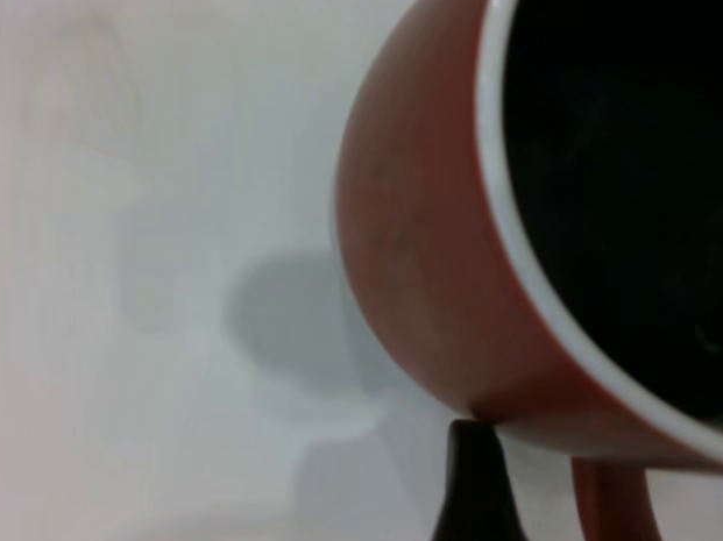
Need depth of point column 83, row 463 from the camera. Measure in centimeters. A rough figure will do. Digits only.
15
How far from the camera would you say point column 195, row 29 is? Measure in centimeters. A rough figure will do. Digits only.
16
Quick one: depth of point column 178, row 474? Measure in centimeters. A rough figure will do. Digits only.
16
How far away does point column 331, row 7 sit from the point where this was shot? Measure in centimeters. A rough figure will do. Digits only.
17
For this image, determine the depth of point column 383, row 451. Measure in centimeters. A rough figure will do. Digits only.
17
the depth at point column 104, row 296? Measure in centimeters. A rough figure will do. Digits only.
16
